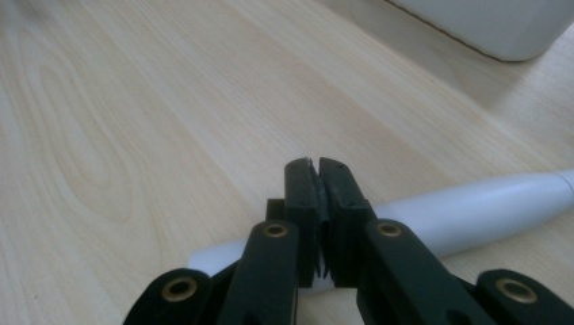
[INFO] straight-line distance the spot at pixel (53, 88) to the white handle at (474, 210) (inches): 8.9
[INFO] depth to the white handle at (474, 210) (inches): 3.9
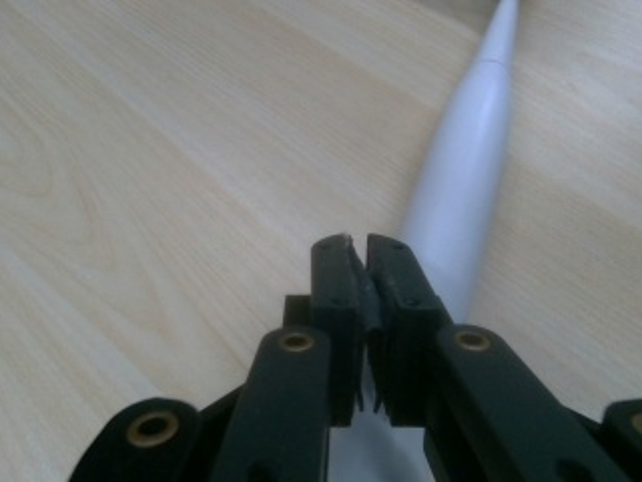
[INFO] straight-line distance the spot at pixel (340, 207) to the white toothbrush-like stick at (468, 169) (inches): 1.8
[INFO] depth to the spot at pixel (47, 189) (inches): 6.4
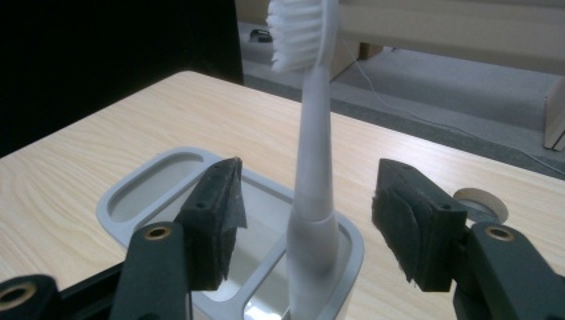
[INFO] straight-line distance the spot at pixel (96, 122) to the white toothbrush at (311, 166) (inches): 18.5
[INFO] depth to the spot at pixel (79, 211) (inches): 12.5
